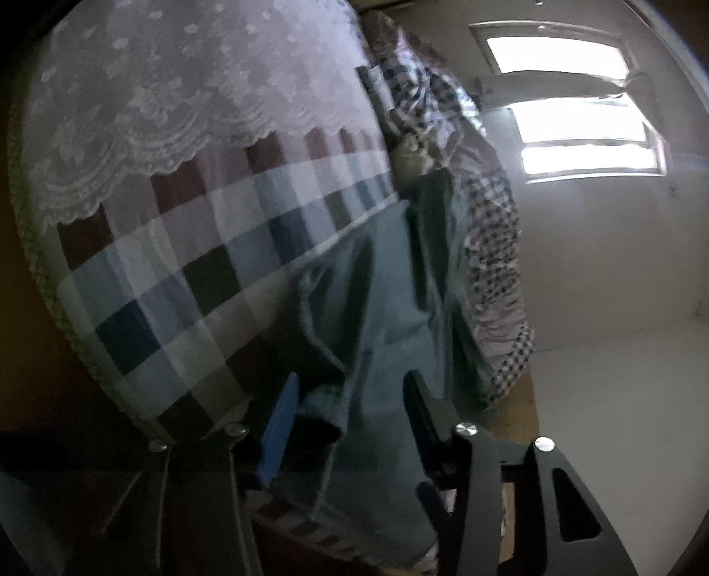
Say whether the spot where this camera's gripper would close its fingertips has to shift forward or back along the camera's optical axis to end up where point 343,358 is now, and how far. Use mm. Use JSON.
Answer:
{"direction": "forward", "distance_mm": 33}

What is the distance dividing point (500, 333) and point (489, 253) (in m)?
0.353

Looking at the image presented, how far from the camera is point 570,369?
53.17 inches

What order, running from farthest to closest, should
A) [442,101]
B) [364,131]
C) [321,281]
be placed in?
[442,101], [364,131], [321,281]

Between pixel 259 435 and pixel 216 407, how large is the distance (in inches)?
2.30

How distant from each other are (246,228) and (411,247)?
215 millimetres

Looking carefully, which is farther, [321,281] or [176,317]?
[321,281]

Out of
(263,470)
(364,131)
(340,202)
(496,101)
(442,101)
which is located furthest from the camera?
(496,101)

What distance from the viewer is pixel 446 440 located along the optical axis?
0.074 metres

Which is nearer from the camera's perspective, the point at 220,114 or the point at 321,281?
the point at 220,114

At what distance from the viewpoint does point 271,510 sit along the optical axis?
0.479ft

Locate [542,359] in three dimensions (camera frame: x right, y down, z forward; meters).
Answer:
(1.355, 0.362, 1.538)

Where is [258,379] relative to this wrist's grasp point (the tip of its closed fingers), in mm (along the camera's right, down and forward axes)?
(-48, 4, 7)

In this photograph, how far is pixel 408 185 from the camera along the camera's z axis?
30.4 centimetres

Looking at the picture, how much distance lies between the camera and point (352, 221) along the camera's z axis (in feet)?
0.616

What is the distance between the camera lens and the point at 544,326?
151.2cm

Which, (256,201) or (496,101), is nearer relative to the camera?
(256,201)

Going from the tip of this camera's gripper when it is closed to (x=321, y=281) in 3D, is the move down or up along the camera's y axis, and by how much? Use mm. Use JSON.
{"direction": "up", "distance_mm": 50}

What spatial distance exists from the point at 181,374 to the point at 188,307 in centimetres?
3.2

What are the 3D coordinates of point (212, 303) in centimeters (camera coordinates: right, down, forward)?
(-6.3, -0.2, 11.5)

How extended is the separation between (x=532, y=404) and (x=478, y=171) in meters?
1.290

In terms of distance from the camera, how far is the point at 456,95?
2.272 ft

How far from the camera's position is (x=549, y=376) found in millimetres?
1396

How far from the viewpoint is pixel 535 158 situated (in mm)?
1105

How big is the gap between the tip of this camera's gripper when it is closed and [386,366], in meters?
0.092

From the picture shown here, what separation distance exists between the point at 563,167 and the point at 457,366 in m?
1.466

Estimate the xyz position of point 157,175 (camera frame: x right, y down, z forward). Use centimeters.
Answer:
(-8.1, -5.6, 8.5)
